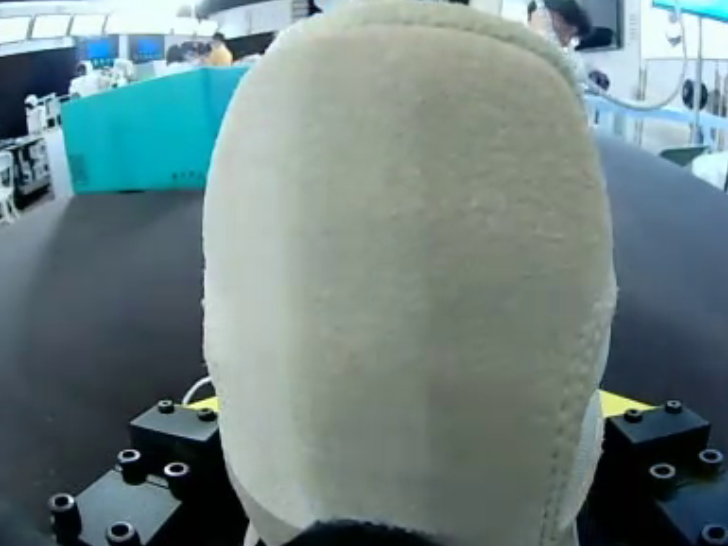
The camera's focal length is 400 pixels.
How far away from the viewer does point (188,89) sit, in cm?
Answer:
38.2cm
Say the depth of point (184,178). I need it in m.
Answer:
0.439m
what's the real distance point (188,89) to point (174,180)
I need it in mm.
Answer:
113mm
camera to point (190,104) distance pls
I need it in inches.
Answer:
15.4in
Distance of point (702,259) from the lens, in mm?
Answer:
220mm
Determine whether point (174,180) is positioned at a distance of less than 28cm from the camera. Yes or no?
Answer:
No
